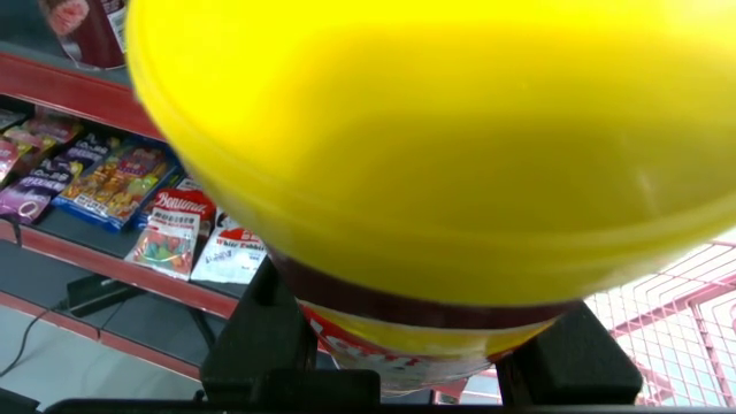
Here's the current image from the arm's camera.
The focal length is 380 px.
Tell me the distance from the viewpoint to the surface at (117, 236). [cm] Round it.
~72 centimetres

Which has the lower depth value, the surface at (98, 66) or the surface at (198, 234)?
the surface at (98, 66)

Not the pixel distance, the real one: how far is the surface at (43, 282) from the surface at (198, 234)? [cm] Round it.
~70 centimetres

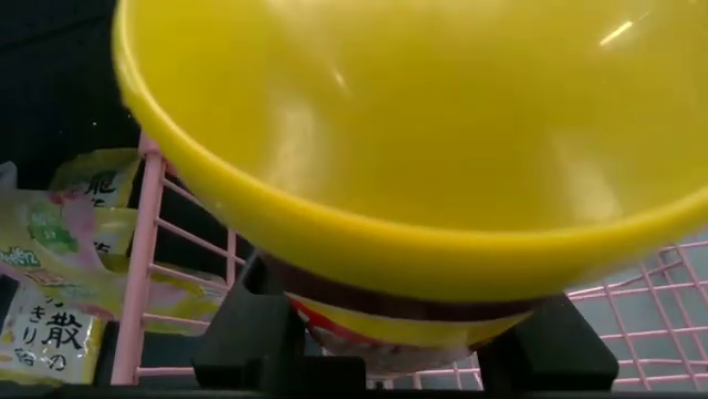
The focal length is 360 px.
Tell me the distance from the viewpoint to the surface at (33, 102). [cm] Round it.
~41 centimetres

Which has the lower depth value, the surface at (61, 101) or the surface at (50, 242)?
the surface at (50, 242)

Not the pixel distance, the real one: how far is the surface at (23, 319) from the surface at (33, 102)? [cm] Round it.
~23 centimetres

